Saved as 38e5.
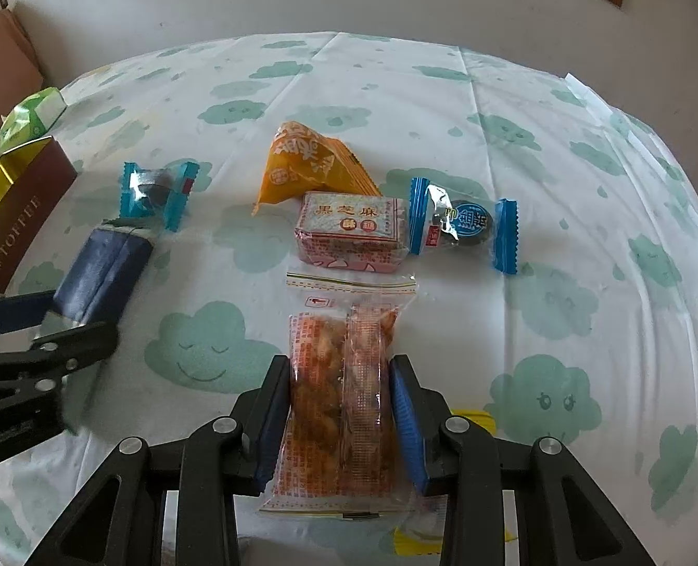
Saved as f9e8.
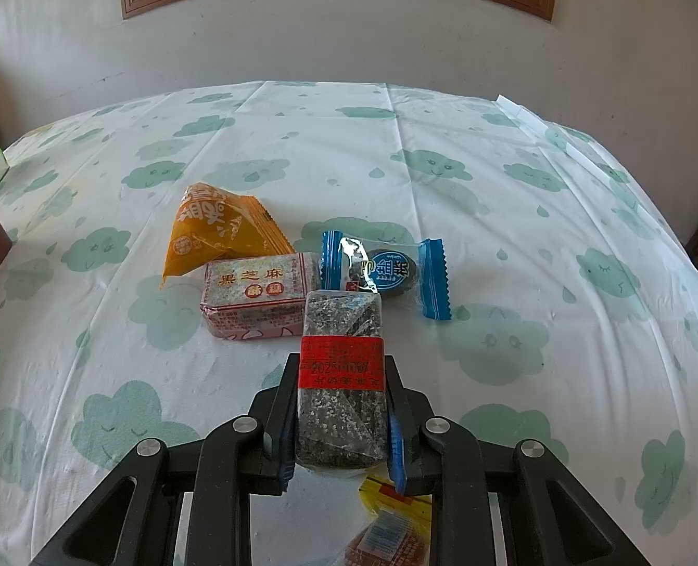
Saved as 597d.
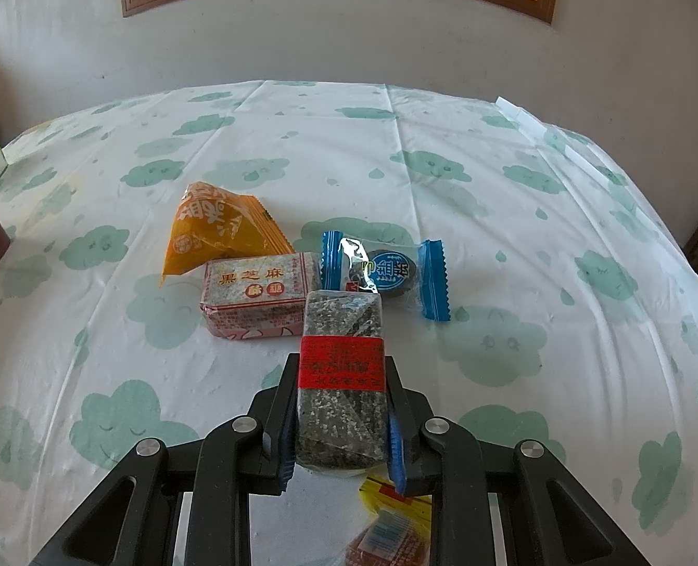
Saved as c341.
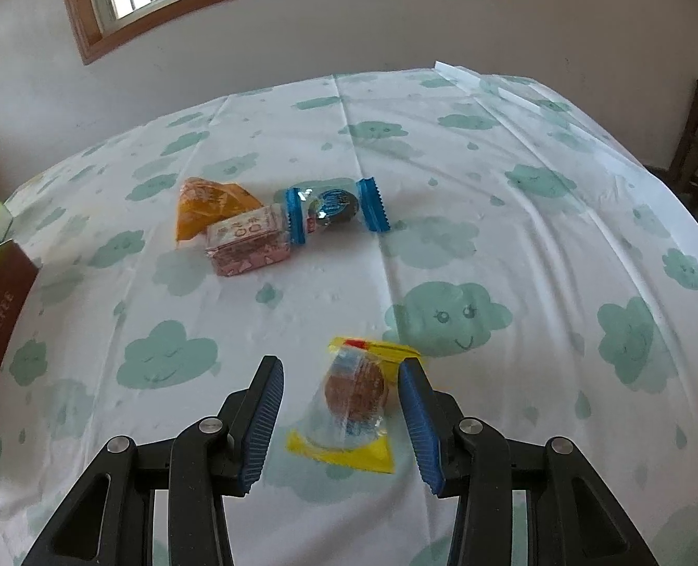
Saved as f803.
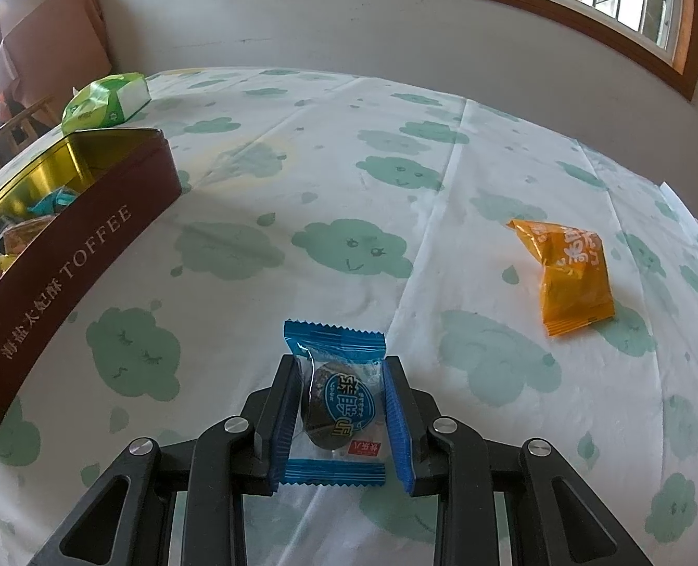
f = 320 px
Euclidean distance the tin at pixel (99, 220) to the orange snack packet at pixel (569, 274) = 27.1 cm
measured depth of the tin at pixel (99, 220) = 14.5 cm
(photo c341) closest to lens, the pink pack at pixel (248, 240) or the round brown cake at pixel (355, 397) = The round brown cake
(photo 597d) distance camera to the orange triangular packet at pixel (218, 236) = 14.5 cm
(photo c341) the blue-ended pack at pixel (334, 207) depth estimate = 19.3 cm
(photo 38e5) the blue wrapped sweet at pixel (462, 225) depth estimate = 14.8 cm
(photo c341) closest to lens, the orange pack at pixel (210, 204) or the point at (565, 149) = The orange pack at pixel (210, 204)
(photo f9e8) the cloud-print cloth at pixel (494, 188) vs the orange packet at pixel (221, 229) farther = The cloud-print cloth
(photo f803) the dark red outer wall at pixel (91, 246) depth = 14.4 cm
